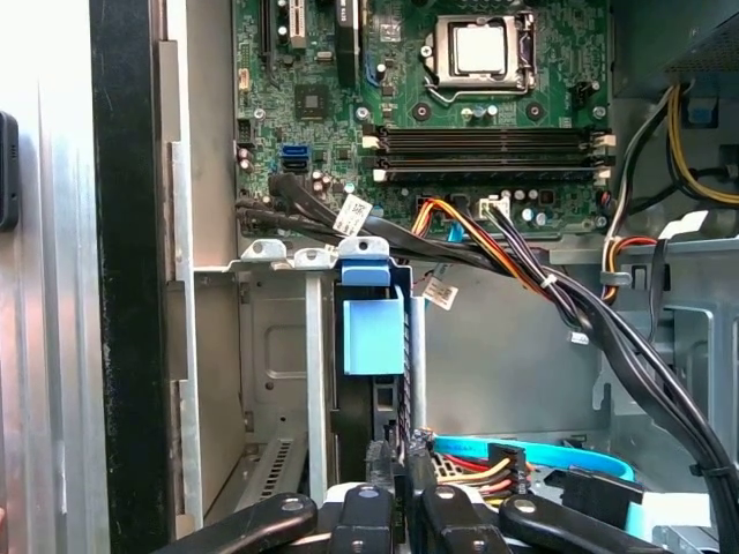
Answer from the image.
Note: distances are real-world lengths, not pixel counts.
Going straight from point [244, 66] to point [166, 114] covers 172 mm.
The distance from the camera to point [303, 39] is 283 mm.
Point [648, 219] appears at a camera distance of 315 mm.
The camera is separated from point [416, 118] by 295 mm.
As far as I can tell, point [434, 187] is 293 mm from the camera.
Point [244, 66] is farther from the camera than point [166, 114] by 148 mm.
